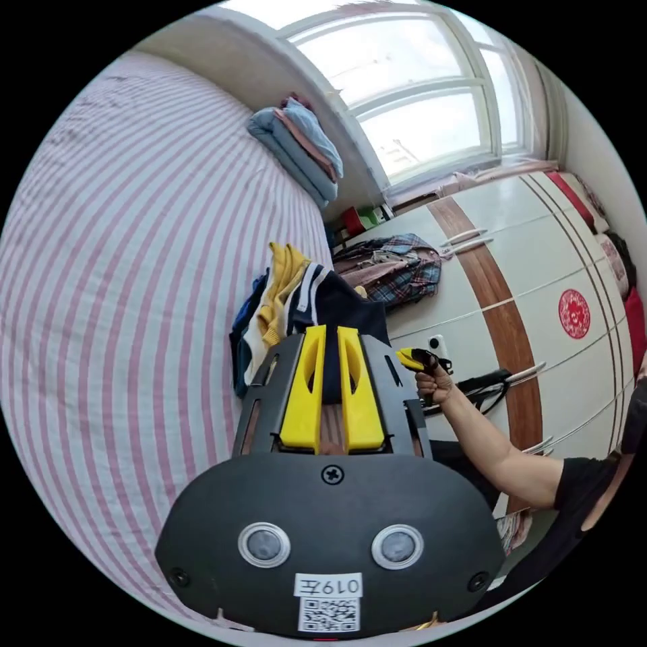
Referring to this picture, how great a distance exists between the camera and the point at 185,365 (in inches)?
9.66

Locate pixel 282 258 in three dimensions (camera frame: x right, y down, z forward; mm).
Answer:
(-96, -152, 396)

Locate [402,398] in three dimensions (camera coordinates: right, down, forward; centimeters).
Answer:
(3.3, 3.1, 7.5)

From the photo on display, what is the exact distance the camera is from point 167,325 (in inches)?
9.31

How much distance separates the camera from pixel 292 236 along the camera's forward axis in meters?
0.628

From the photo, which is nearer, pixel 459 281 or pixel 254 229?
pixel 254 229

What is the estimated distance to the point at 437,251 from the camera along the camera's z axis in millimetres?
1173

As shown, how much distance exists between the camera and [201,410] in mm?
243

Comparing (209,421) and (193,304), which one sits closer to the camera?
(209,421)

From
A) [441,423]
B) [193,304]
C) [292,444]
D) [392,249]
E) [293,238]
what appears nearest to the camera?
[292,444]

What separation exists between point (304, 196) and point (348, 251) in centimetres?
68.2

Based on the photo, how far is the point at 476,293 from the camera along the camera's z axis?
1.033 metres

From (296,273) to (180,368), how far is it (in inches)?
11.17

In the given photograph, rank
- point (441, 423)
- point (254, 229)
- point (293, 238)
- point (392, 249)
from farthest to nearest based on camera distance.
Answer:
point (392, 249) > point (441, 423) > point (293, 238) > point (254, 229)

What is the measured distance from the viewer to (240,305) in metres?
0.377

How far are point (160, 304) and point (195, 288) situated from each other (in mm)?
76

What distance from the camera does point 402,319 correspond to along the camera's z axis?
1302 mm

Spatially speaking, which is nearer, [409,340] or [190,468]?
[190,468]

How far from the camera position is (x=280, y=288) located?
0.357 m

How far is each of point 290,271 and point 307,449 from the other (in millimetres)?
371

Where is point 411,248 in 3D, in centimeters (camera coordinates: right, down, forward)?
(60.7, -56.1, 120.1)

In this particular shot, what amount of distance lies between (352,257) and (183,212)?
125.4 centimetres

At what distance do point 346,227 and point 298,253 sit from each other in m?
1.540
